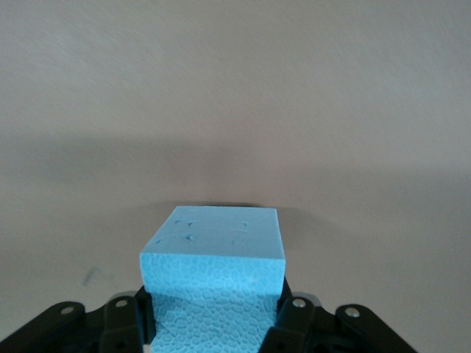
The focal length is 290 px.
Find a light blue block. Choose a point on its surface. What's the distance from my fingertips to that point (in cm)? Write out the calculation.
Where the fingertips would meet: at (219, 287), depth ≈ 16.4 cm
Light blue block: at (213, 264), depth ≈ 12.0 cm
Forward = object depth − fingertip depth = 12.0 − 16.4 = -4.4 cm
Right of the fingertips ≈ 0.0 cm
Down from the fingertips ≈ -2.7 cm
Distance = √(forward² + right² + down²) = √((-4.4)² + 0.0² + (-2.7)²) = 5.2 cm
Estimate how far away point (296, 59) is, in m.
0.168
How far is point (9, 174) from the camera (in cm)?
19.8
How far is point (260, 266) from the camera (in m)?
0.119
